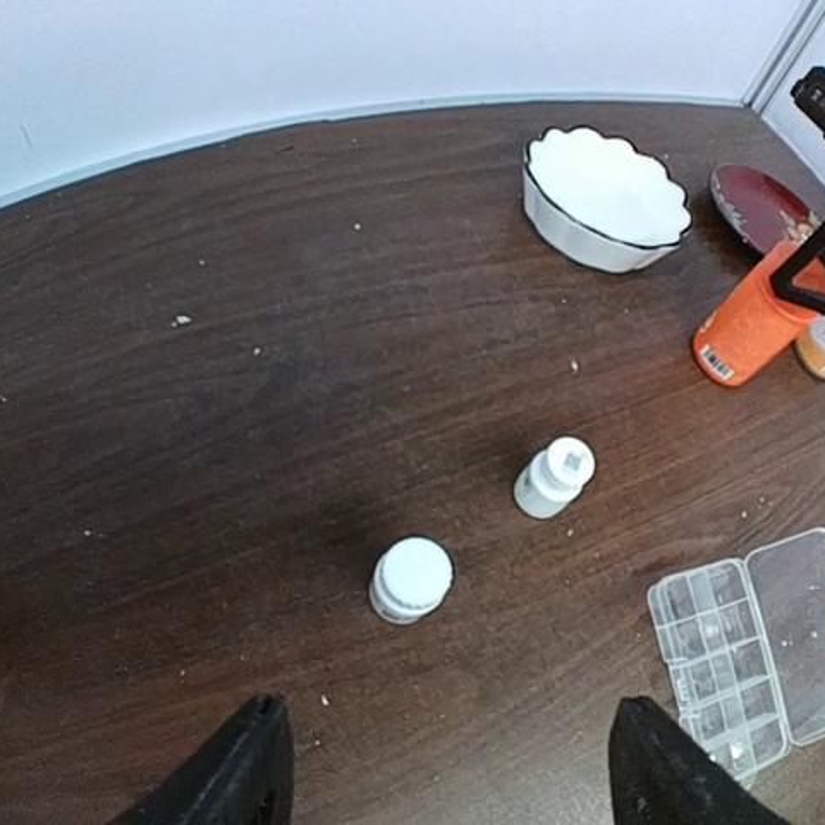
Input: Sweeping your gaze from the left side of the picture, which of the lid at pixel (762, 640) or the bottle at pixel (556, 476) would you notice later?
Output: The lid.
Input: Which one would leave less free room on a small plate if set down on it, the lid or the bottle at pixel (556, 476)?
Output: The lid.
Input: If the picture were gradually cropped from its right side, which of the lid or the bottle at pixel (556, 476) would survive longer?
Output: The bottle.
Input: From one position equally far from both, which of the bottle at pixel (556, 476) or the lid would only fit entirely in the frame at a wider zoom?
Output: The lid.
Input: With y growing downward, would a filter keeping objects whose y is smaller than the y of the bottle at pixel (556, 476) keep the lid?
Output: No.
